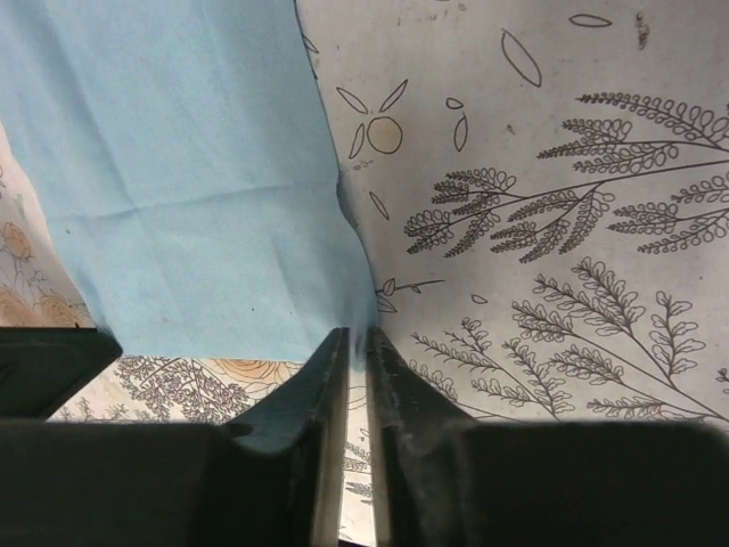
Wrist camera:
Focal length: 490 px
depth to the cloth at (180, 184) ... 0.155 m
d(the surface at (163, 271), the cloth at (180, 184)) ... 0.039 m
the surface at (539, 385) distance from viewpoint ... 0.135 m
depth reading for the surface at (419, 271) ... 0.134 m
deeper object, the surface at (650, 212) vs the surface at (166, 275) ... The surface at (166, 275)
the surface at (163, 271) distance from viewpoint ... 0.179 m
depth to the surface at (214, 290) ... 0.172 m
